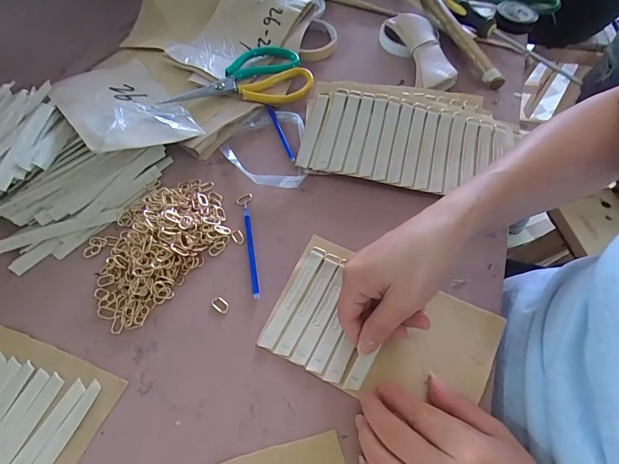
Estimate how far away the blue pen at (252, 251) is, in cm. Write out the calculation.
Edges: (245, 204), (257, 298)
Actual span parallel to the image plane ~ 9.5 cm
Apparent span = sqrt((257 - 245)**2 + (298 - 204)**2) = 95 px
Focal length ~ 350 px
Distance from the camera = focal length * actual span / apparent span = 350 * 9.5 / 95 = 35.0 cm
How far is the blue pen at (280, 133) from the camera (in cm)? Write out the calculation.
Edges: (268, 105), (293, 162)
Actual span parallel to the image plane ~ 7.5 cm
Apparent span = sqrt((293 - 268)**2 + (162 - 105)**2) = 62 px
Distance from the camera = focal length * actual span / apparent span = 350 * 7.5 / 62 = 42.3 cm
